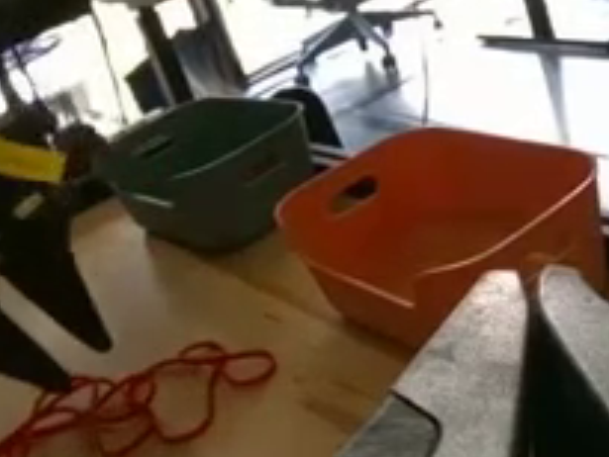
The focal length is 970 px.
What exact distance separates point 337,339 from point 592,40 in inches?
120.70

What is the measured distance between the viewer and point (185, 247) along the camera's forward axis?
642mm

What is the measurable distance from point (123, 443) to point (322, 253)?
0.415 ft

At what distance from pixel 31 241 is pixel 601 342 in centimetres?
44.8

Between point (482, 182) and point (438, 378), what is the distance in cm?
41.9

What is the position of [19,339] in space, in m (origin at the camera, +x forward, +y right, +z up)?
(0.481, -0.131, -0.051)

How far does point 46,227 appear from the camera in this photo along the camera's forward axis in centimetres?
49.9

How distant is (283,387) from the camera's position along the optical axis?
1.476 feet

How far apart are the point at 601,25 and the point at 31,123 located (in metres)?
3.30

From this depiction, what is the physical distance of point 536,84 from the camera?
3178 millimetres

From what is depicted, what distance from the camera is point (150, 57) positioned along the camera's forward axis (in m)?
2.67

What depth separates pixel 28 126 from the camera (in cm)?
44.6

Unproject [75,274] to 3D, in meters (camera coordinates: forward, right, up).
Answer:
(0.516, -0.114, -0.022)

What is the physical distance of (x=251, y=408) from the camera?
446 millimetres

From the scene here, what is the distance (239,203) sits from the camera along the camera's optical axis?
597mm

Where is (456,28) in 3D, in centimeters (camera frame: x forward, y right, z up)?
(377.7, 61.6, 80.7)

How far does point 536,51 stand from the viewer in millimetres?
3478
